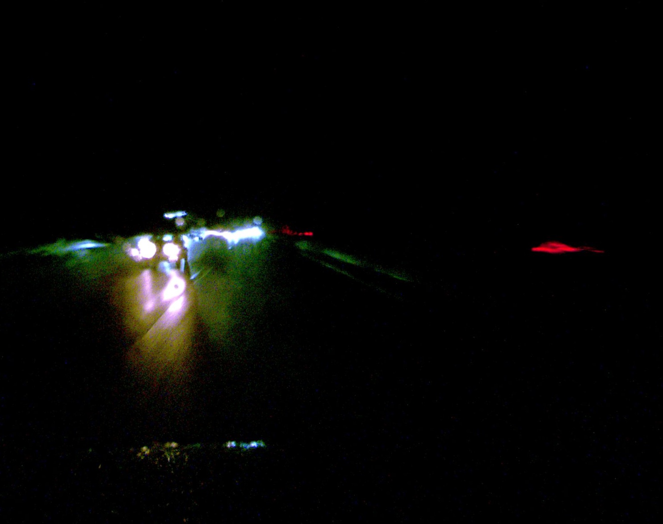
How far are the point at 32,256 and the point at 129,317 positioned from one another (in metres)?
22.9

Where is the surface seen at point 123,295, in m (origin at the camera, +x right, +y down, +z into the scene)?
(-5.38, 0.92, 9.84)

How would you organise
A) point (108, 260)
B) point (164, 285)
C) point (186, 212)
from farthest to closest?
point (186, 212), point (108, 260), point (164, 285)

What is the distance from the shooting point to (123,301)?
906 cm

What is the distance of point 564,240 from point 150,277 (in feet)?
156

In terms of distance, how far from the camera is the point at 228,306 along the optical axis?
864 cm

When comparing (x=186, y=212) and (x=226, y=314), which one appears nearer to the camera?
(x=226, y=314)

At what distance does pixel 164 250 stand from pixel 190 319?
10930mm

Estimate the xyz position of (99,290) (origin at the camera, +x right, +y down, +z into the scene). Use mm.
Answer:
(-6665, 868, 10815)

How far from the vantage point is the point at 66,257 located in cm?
2459

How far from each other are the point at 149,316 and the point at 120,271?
9674mm

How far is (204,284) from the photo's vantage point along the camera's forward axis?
12.0 m

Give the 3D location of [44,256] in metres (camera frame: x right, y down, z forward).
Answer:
(-17.49, -0.22, 22.04)

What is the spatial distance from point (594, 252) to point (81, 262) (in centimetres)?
2591

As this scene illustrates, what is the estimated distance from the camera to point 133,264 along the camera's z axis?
18.8m

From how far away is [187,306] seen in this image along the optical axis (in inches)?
336

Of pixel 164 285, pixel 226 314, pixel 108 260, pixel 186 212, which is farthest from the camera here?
pixel 186 212

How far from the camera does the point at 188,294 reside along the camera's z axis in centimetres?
1017

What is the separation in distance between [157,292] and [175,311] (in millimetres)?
2832

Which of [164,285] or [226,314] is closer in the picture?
[226,314]

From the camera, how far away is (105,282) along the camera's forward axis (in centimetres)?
1234

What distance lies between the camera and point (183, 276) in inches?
548
